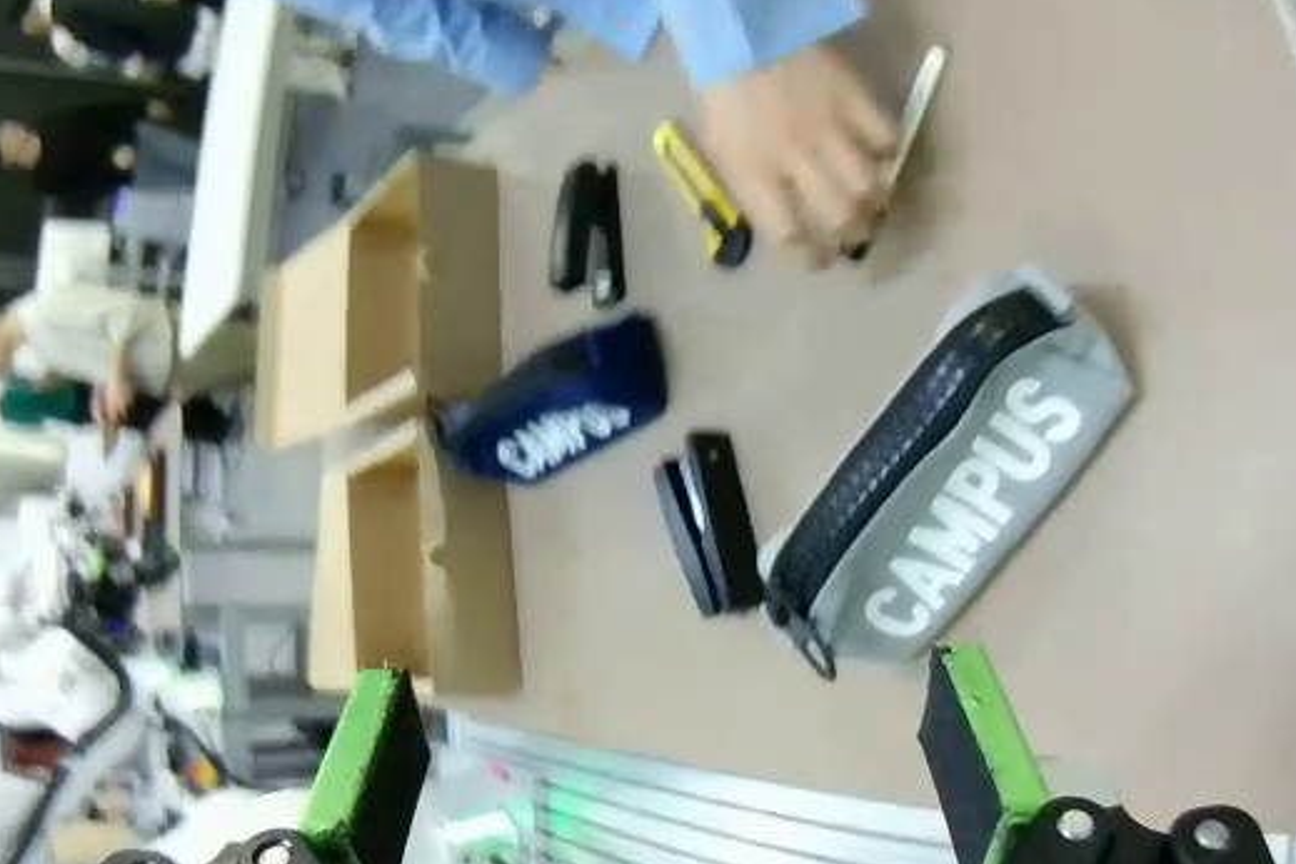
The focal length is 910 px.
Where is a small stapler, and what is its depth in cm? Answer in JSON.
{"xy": [697, 485], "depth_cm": 56.9}
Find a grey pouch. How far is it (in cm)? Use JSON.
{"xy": [1020, 390], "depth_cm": 37.9}
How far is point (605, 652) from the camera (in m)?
0.689
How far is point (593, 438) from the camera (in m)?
0.691
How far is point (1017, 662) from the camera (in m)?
0.416
